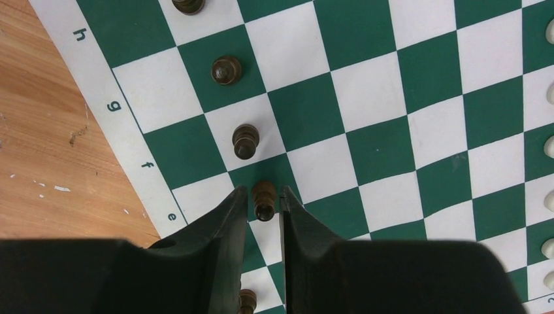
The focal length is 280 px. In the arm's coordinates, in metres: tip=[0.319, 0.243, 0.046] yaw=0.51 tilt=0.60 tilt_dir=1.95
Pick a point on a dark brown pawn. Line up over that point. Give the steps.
Dark brown pawn: pixel (264, 199)
Going straight down, the gripper lands at: (261, 176)
Error right in the image ≈ 0.001 m
Error up in the image ≈ -0.009 m
Image right, in the arm's axes = (cos(yaw), sin(yaw)) = (cos(0.51), sin(0.51)) = (0.873, 0.488)
Image up, in the arm's axes = (-sin(yaw), cos(yaw)) = (-0.488, 0.873)
Move = error right · image right + error up · image up = 0.001 · (0.873, 0.488) + (-0.009) · (-0.488, 0.873) = (0.005, -0.007) m
Goal = tip + move = (0.319, 0.243) + (0.005, -0.007) = (0.324, 0.236) m
Length of the move = √(0.005² + (-0.007)²) = 0.009 m
Lined up to begin with (within 0.02 m)? 0.009 < 0.02, so yes
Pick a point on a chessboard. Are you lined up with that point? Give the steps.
Chessboard: pixel (392, 150)
Going straight down, the gripper lands at: (261, 176)
Error right in the image ≈ 0.082 m
Error up in the image ≈ 0.015 m
Image right, in the arm's axes = (cos(yaw), sin(yaw)) = (cos(0.51), sin(0.51)) = (0.873, 0.488)
Image up, in the arm's axes = (-sin(yaw), cos(yaw)) = (-0.488, 0.873)
Move = error right · image right + error up · image up = 0.082 · (0.873, 0.488) + 0.015 · (-0.488, 0.873) = (0.064, 0.053) m
Goal = tip + move = (0.319, 0.243) + (0.064, 0.053) = (0.383, 0.296) m
Length of the move = √(0.064² + 0.053²) = 0.083 m
Lined up (within 0.02 m)? 0.083 ≥ 0.02, so no
